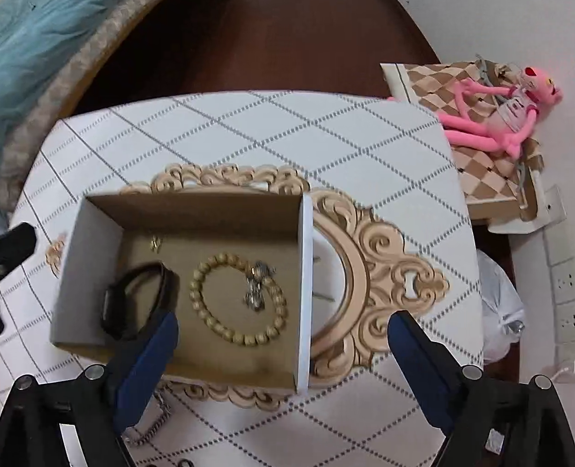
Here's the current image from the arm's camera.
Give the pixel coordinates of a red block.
not visible

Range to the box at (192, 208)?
about 7.7 inches

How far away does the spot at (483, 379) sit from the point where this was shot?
about 2.4 inches

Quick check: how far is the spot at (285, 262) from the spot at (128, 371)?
about 6.5 inches

